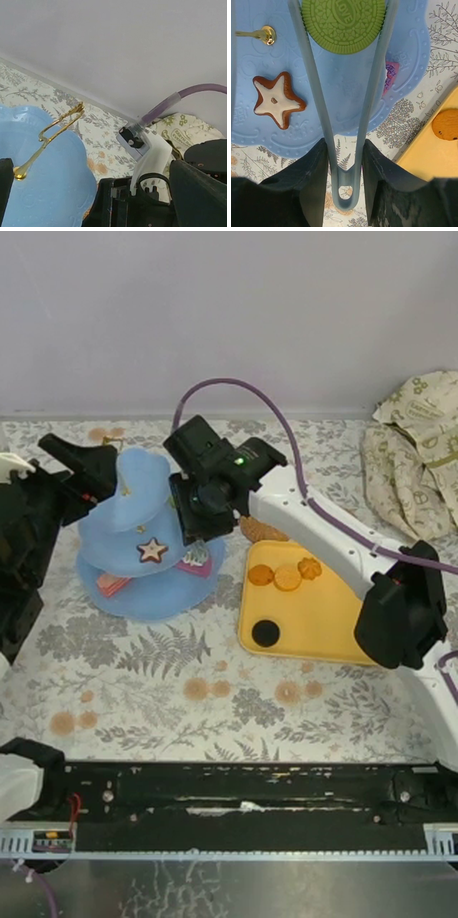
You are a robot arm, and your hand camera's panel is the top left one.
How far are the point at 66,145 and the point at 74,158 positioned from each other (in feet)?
0.052

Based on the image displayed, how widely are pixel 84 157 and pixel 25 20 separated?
0.373 metres

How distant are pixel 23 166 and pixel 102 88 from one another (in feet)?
1.591

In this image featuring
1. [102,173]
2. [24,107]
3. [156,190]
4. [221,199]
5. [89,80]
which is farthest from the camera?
[89,80]

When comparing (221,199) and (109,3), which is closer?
(221,199)

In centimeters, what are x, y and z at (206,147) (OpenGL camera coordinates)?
(7.3, -2.7, -22.7)

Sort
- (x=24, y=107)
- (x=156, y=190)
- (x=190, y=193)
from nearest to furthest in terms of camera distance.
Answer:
(x=190, y=193) < (x=156, y=190) < (x=24, y=107)

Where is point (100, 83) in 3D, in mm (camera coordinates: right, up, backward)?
(-34, 75, -722)

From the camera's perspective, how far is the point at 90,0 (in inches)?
21.33

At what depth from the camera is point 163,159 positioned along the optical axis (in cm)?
28.1

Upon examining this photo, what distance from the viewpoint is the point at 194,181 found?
0.113 m

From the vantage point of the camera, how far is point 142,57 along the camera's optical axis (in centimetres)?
66.7

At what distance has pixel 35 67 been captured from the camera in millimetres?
654

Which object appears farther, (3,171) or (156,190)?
(156,190)

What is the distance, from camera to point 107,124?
735 mm

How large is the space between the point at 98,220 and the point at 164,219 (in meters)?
0.072

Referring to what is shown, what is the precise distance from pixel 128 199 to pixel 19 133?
12.9 centimetres

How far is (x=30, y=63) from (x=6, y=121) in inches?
15.43

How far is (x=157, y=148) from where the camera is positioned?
282 millimetres

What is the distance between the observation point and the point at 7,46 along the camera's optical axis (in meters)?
0.604

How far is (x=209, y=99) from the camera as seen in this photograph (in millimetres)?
815

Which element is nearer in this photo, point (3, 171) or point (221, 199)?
point (221, 199)

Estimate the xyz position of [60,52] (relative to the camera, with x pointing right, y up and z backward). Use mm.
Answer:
(-119, 135, -633)
